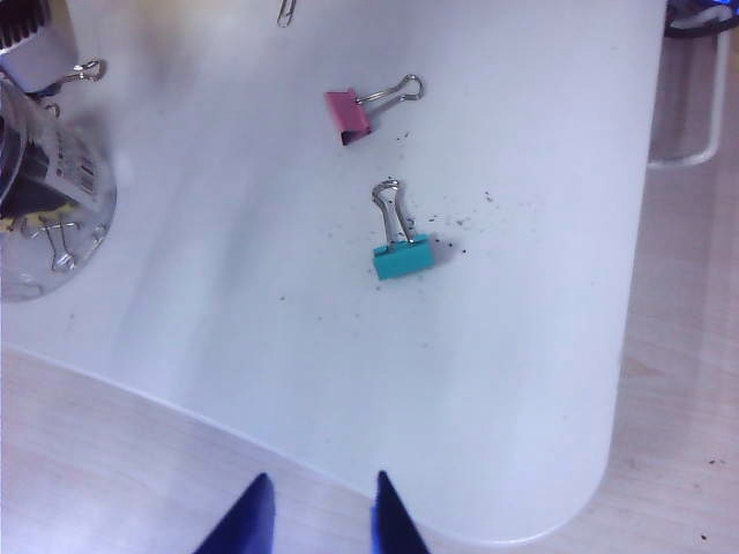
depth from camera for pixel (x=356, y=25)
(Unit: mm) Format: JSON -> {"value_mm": 285}
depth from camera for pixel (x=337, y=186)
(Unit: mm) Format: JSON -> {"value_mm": 259}
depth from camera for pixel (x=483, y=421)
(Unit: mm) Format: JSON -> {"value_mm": 215}
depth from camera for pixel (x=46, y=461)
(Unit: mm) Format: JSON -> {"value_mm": 309}
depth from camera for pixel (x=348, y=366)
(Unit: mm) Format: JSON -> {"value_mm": 232}
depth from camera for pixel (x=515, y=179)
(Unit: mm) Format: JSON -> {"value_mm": 242}
